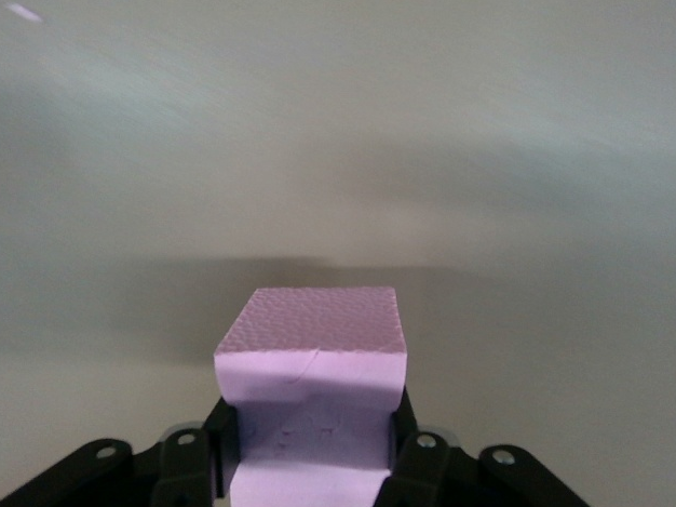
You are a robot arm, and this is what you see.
the depth at pixel [265, 124]? Use centimeters. Format: JSON
=> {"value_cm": 21.6}
Please report the distance between the lens and pixel [469, 304]. Use centimeters. Format: JSON
=> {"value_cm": 24.4}
How much extra depth does pixel [211, 123] have over pixel [206, 441]? Use centimeters. Format: JSON
=> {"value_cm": 10.1}
What is the distance between the camera and pixel [253, 139]? Use centimeters. Format: JSON
=> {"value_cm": 21.7}
pixel [659, 66] or pixel [653, 374] nearer to camera
Format: JSON
=> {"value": "pixel [659, 66]"}
